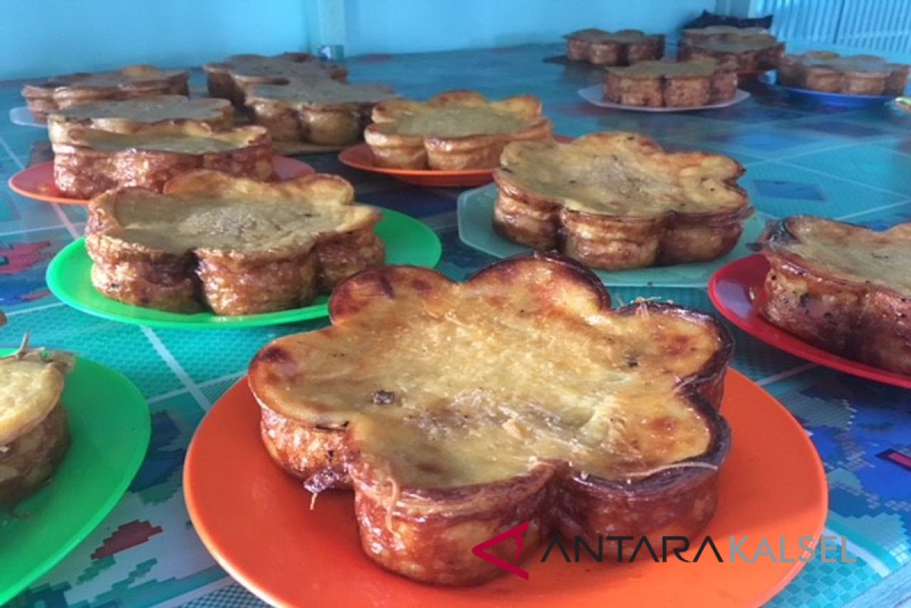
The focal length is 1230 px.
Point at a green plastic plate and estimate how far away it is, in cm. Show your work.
Location: (91, 302)
Opposite edges: (61, 299), (441, 252)
Apparent size = √((441 − 61)² + (299 − 252)²) = 383 px
Actual size ≈ 22.5 cm
Depth = focal length × actual size / apparent size = 1230 × 22.5 / 383 = 72.3 cm
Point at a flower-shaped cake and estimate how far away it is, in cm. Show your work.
Location: (496, 410)
Opposite edges: (260, 403), (726, 425)
Apparent size = √((726 − 260)² + (425 − 403)²) = 467 px
Actual size ≈ 20.3 cm
Depth = focal length × actual size / apparent size = 1230 × 20.3 / 467 = 53.5 cm
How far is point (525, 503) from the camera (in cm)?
49.2
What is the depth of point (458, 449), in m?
0.513
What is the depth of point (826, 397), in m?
0.647
